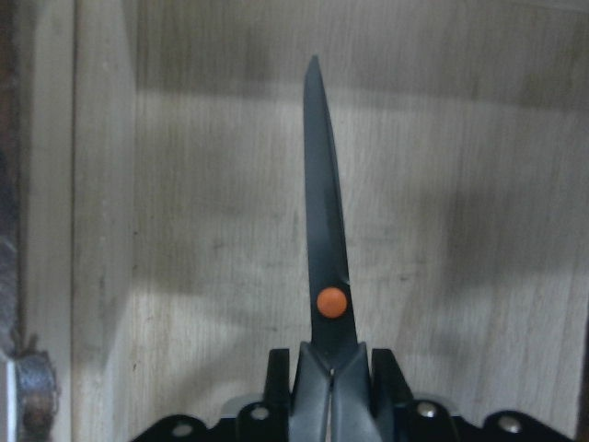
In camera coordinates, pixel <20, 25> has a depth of 99 mm.
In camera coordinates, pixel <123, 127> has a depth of 149 mm.
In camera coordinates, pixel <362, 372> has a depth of 145 mm.
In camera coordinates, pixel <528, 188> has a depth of 194 mm.
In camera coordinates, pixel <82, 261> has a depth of 130 mm.
